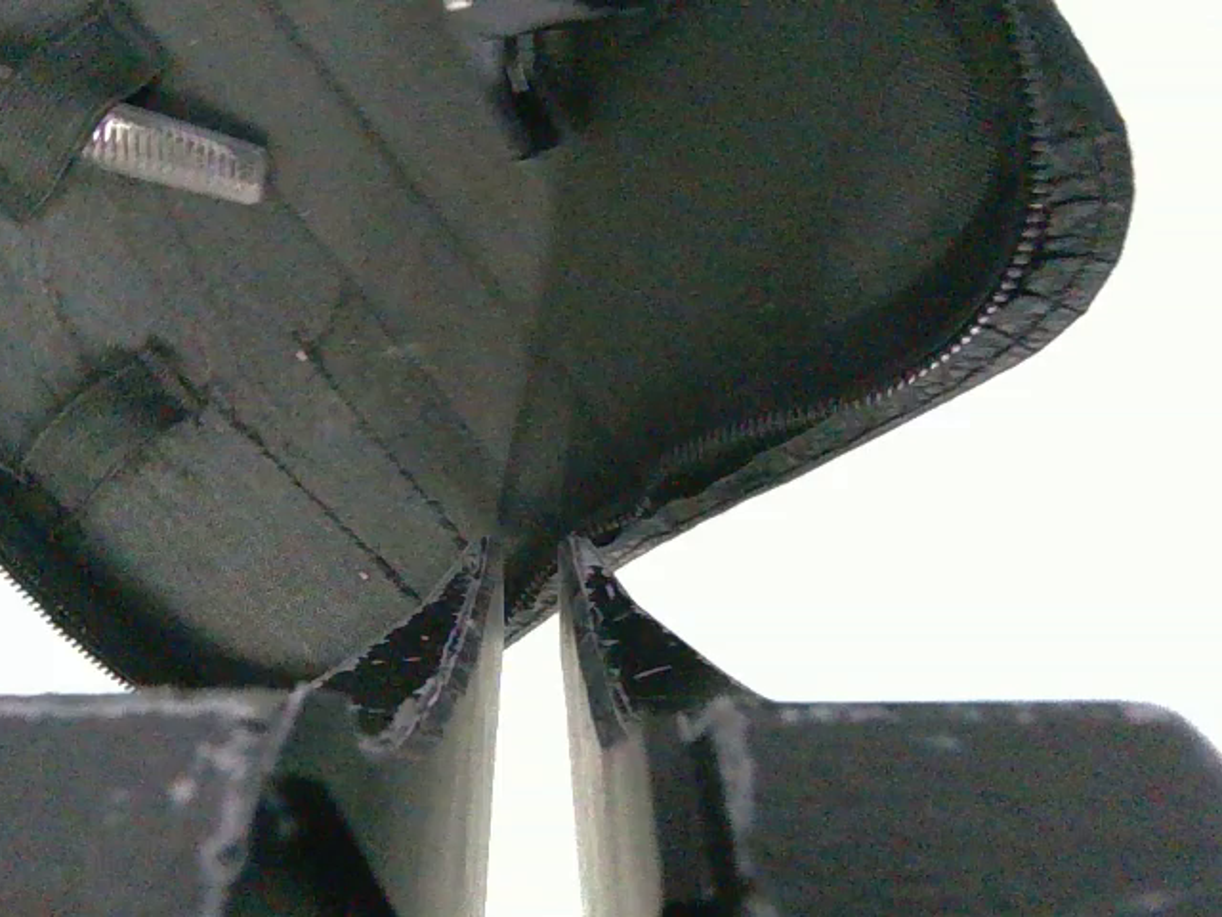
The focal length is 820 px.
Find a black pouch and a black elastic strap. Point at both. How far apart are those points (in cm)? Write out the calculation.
Black pouch: pixel (648, 239), depth ≈ 14.4 cm
Black elastic strap: pixel (96, 62), depth ≈ 14.4 cm
Offset across the image ≈ 10.3 cm
Depth offset = 14.4 − 14.4 = 0.0 cm
Distance = √(offset across the image² + depth offset²) = √(10.3² + 0.0²) = 10.3 cm
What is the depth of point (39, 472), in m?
0.166
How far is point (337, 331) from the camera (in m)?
0.153
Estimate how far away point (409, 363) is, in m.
0.153
